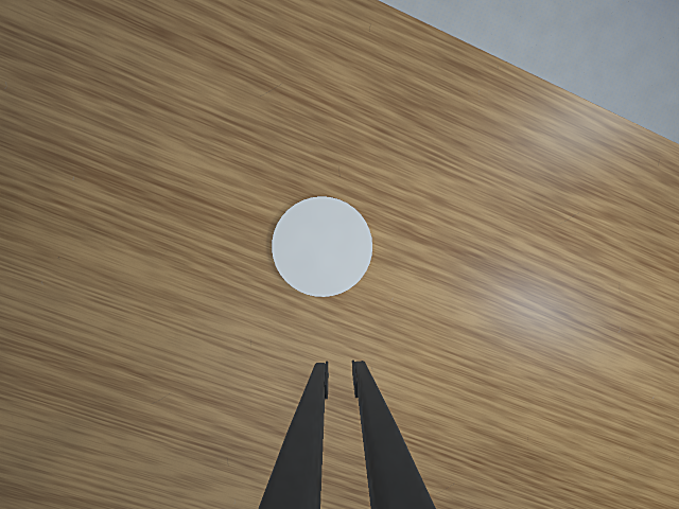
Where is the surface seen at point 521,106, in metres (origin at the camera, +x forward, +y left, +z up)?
(0.233, -0.155, 0.126)

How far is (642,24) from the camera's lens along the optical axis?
1051 mm

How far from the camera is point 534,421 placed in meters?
0.265

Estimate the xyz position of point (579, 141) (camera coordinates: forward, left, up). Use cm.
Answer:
(23.9, -20.9, 9.8)

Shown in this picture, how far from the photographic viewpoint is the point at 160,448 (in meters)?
0.247

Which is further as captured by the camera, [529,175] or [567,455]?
[567,455]

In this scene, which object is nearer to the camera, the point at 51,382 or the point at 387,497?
the point at 387,497

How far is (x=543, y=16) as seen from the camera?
102.8 cm

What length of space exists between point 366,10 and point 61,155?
0.882 ft

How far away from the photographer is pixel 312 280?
0.235 metres

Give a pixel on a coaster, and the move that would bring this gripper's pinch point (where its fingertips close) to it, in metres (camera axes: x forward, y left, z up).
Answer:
(321, 246), offset (0.107, 0.015, 0.058)

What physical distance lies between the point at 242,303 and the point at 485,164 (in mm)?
242

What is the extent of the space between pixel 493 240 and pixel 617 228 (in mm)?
116

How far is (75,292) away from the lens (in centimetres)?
22.9

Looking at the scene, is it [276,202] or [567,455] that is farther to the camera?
[567,455]

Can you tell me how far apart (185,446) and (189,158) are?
10.00 inches

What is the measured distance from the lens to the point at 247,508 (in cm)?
25.8

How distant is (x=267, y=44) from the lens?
0.714 ft
